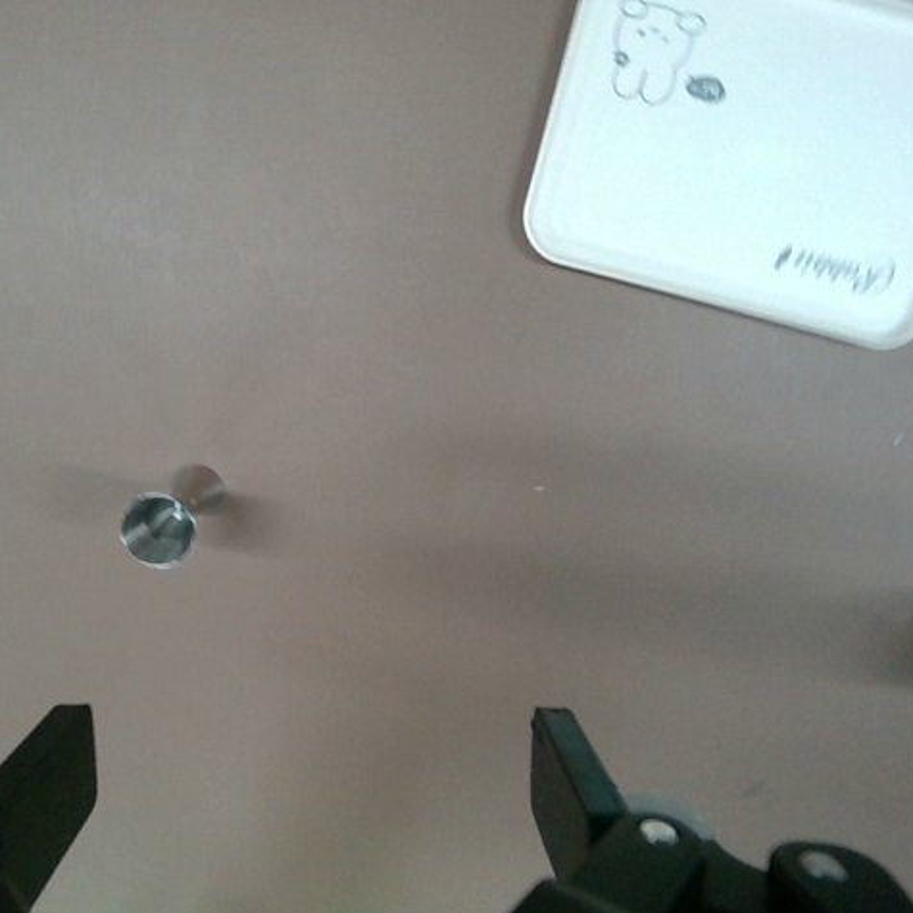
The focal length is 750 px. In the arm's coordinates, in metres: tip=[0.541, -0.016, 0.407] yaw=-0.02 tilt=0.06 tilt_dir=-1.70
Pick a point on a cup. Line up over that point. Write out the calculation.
Cup: at (156, 529)
Spot straight below the gripper: (350, 469)
Error right in the picture ≈ -0.123 m
Error up in the picture ≈ -0.020 m
Picture right, in the arm's axes = (cos(yaw), sin(yaw)) = (cos(-0.02), sin(-0.02)) = (1.000, -0.020)
Picture up, in the arm's axes = (-sin(yaw), cos(yaw)) = (0.020, 1.000)
Move = error right × picture right + error up × picture up = -0.123 × (1.000, -0.020) + (-0.020) × (0.020, 1.000) = (-0.123, -0.018) m
Goal = tip + move = (0.541, -0.016) + (-0.123, -0.018) = (0.418, -0.034) m
Length of the move = √((-0.123)² + (-0.018)²) = 0.124 m
Lined up before moving (within 0.02 m)? 0.124 ≥ 0.02, so no
